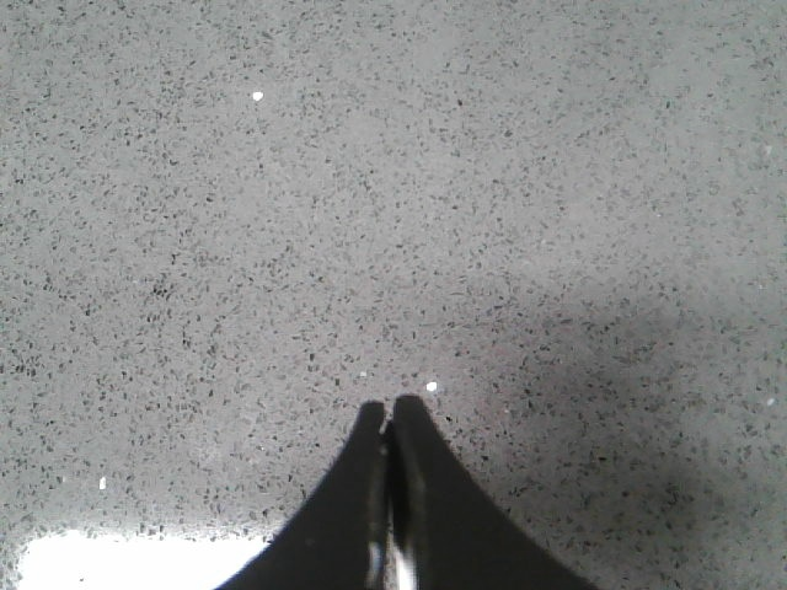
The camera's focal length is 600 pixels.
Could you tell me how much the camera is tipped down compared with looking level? 75 degrees
